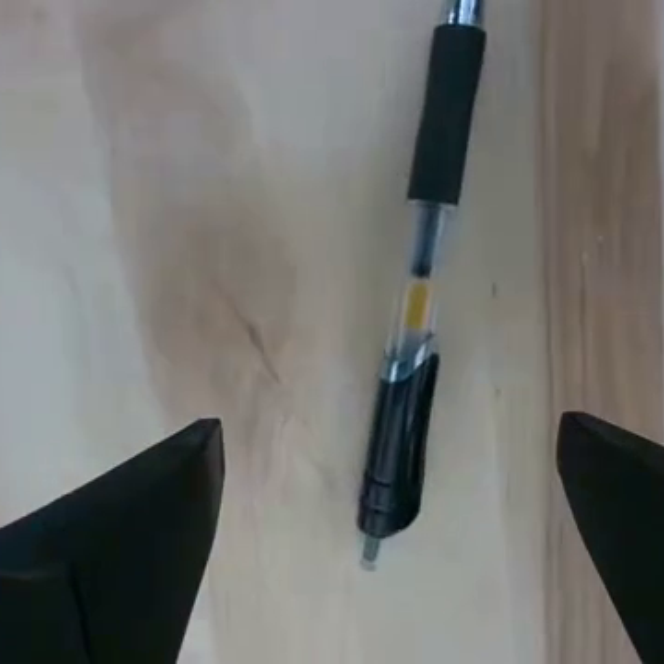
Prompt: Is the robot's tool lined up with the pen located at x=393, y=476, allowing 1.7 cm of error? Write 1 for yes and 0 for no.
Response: 0

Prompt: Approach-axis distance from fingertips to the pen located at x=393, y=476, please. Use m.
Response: 0.034 m

